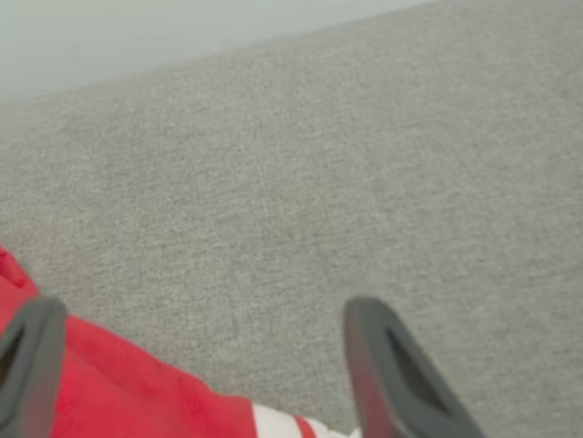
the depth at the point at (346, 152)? 32.4 centimetres
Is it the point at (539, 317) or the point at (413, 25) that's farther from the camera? The point at (413, 25)
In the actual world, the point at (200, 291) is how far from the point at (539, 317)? 11.8 centimetres
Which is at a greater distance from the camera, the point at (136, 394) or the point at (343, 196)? The point at (343, 196)
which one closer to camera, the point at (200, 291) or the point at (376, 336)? The point at (376, 336)
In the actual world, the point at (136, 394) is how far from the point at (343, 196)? 13.6 centimetres
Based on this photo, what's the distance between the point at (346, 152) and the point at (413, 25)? 14.1 centimetres
